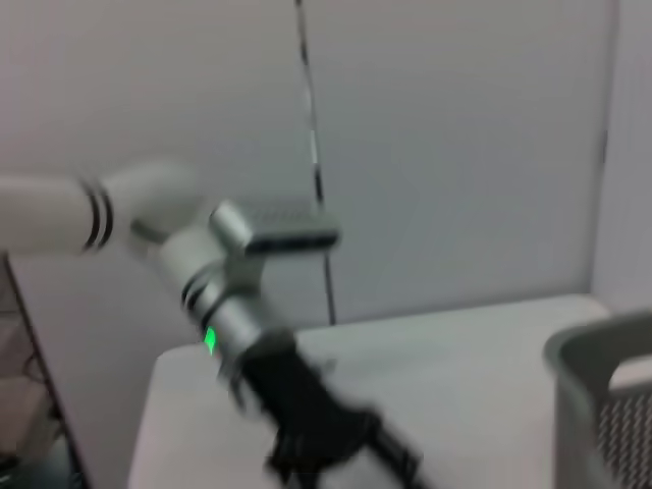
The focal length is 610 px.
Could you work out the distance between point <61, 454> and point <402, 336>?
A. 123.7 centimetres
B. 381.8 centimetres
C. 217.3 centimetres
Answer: A. 123.7 centimetres
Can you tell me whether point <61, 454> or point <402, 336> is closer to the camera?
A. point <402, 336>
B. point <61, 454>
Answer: A. point <402, 336>
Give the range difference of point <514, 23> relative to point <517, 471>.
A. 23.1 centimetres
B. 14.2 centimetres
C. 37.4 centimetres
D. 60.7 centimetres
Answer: B. 14.2 centimetres
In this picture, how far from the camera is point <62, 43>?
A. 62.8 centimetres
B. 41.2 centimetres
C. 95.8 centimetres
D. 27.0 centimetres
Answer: A. 62.8 centimetres
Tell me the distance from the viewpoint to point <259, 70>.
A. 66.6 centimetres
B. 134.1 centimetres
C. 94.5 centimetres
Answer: A. 66.6 centimetres
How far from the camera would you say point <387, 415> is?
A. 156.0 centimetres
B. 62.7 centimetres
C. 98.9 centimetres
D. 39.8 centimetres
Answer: B. 62.7 centimetres
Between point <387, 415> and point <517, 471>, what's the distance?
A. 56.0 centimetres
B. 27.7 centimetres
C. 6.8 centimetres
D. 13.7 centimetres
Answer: D. 13.7 centimetres
